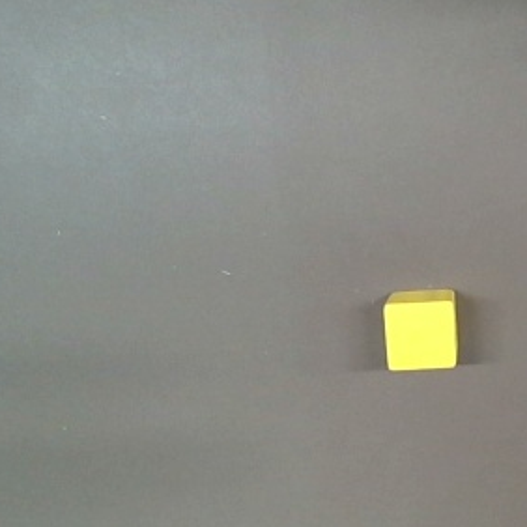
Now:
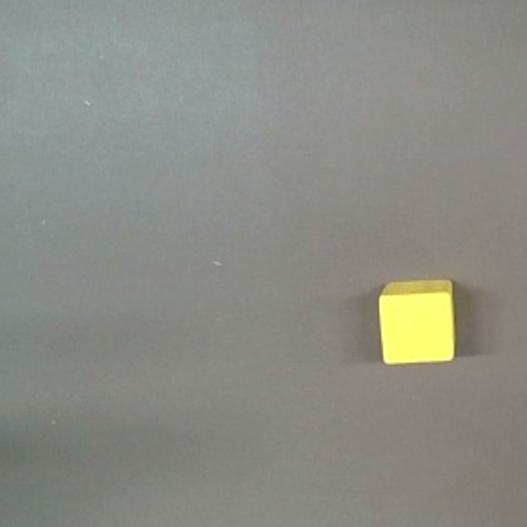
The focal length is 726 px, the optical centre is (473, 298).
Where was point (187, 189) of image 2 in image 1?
[199, 201]
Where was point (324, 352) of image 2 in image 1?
[330, 360]
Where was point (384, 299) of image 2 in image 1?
[388, 308]
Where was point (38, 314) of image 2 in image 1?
[52, 323]
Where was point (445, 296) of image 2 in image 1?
[449, 305]
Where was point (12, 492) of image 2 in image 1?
[22, 497]
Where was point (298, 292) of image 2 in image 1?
[305, 301]
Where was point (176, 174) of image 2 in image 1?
[188, 187]
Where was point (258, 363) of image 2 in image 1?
[266, 371]
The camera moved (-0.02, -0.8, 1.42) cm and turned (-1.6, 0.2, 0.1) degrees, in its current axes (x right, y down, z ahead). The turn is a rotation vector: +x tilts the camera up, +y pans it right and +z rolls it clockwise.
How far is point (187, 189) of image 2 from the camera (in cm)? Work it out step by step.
In image 1: (199, 201)
Lens distortion: small
Without the rotation = (199, 201) rotated by (1.6, -0.2, -0.1) degrees = (195, 181)
Parallax in x = 195 - 187 = 8 px, too small to triangulate
Depth ≈ 53.0 cm
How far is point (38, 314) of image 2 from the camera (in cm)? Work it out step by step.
In image 1: (52, 323)
Lens distortion: too large to triangulate
Depth ≈ 55.0 cm
